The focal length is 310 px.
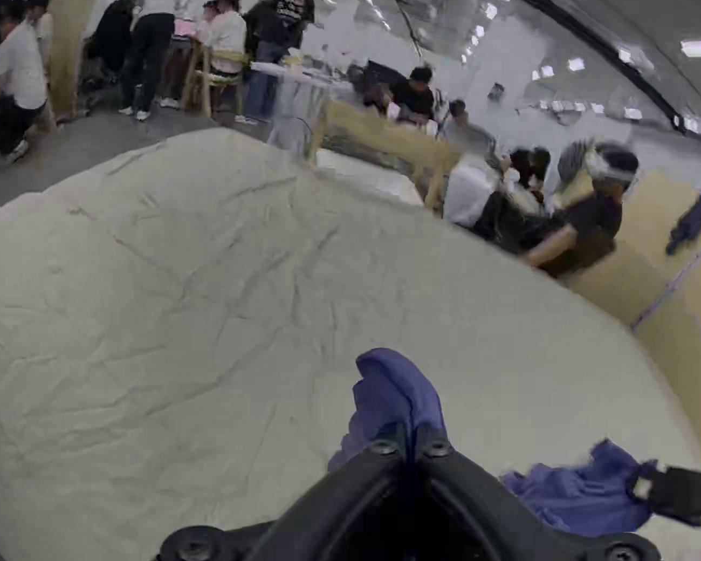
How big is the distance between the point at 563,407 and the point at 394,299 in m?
0.407

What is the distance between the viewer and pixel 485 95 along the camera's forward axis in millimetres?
4960

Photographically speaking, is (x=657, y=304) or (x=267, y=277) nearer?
(x=267, y=277)

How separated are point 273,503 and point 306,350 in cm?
20.5

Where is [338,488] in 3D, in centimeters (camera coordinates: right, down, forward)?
(-0.6, 5.5, 7.1)

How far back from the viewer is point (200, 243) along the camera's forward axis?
0.506 metres

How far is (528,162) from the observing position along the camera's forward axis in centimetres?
286.9

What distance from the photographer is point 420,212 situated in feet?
3.173

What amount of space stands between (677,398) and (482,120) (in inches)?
236.68

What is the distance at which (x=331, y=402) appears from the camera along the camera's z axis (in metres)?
0.364

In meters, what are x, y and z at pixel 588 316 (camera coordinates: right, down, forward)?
(0.844, 0.126, 0.866)

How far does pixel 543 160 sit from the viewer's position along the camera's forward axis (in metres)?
2.776

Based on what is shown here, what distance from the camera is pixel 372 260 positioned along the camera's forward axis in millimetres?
643

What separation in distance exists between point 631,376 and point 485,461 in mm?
760

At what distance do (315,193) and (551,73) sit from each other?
6.714 meters

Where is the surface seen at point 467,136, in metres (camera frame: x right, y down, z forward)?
(2.174, -2.872, 5.303)

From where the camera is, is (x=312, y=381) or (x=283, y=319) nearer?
(x=312, y=381)

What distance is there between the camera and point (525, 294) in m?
0.787

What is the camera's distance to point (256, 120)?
298.3 cm

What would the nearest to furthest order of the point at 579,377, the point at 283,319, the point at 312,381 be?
the point at 312,381 → the point at 283,319 → the point at 579,377

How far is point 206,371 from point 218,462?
0.111 metres

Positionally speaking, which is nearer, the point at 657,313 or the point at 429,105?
the point at 657,313

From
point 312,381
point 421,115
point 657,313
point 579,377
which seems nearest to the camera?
point 312,381
